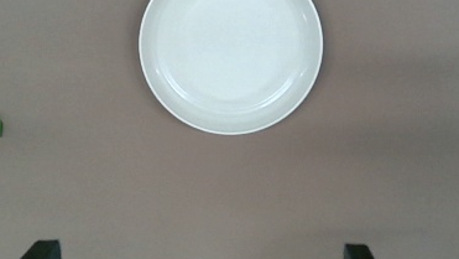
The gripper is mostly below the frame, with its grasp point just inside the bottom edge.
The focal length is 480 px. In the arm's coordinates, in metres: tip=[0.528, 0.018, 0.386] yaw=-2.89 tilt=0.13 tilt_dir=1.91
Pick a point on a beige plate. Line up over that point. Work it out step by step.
Beige plate: at (231, 43)
Going straight down, the gripper lands at: (220, 50)
Error right in the picture ≈ 0.013 m
Error up in the picture ≈ 0.007 m
Picture right, in the arm's axes = (cos(yaw), sin(yaw)) = (cos(-2.89), sin(-2.89)) = (-0.969, -0.249)
Picture up, in the arm's axes = (-sin(yaw), cos(yaw)) = (0.249, -0.969)
Move = error right · picture right + error up · picture up = 0.013 · (-0.969, -0.249) + 0.007 · (0.249, -0.969) = (-0.011, -0.010) m
Target = tip + move = (0.528, 0.018) + (-0.011, -0.010) = (0.517, 0.008) m
Distance to move = √((-0.011)² + (-0.010)²) = 0.015 m
Lined up already (within 0.02 m)? 0.015 < 0.02, so yes
